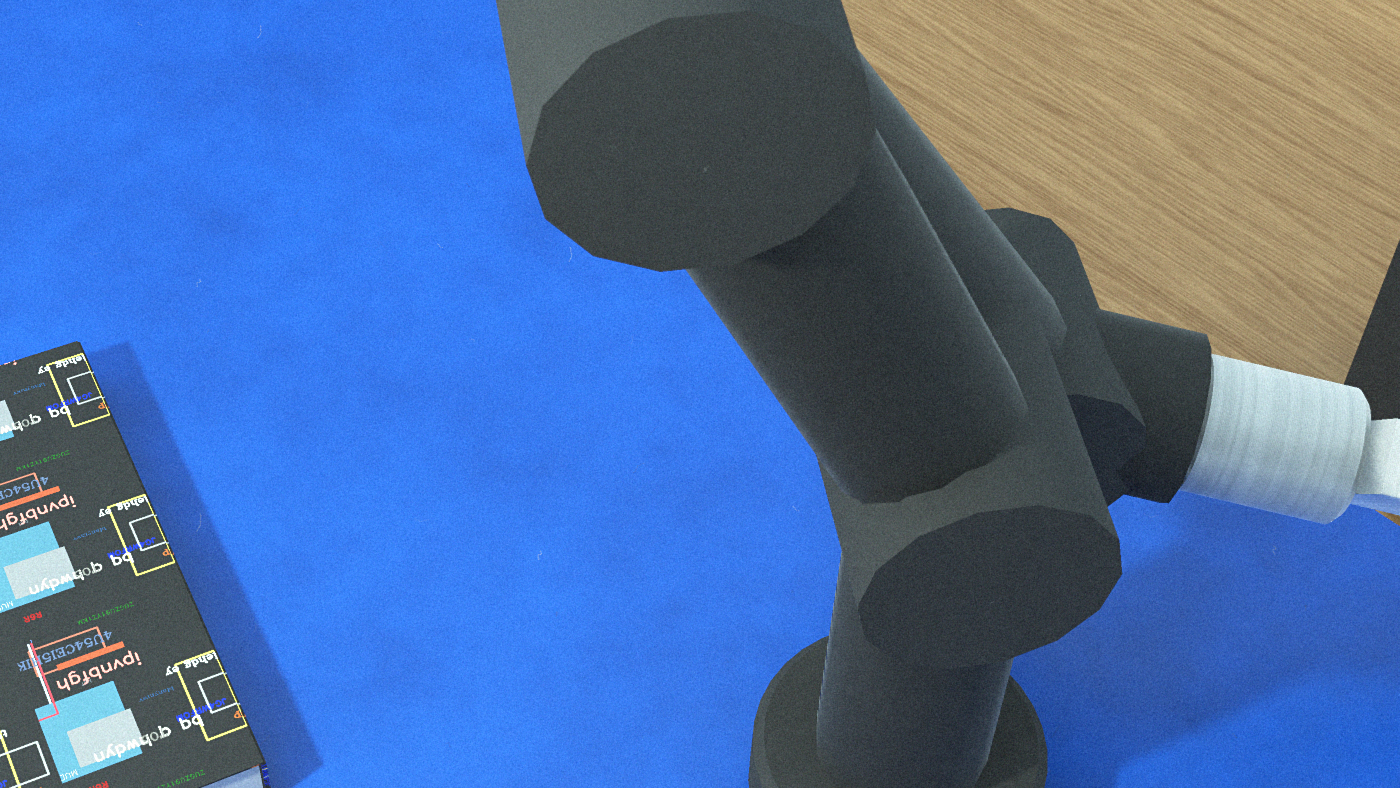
the spot at pixel (472, 439) depth value: 101.2 centimetres
the spot at pixel (232, 273) ↔ the spot at pixel (116, 779) distance: 28.6 centimetres
the spot at pixel (232, 273) depth from viewpoint: 107.0 centimetres
the spot at pixel (178, 349) range from camera: 103.8 centimetres
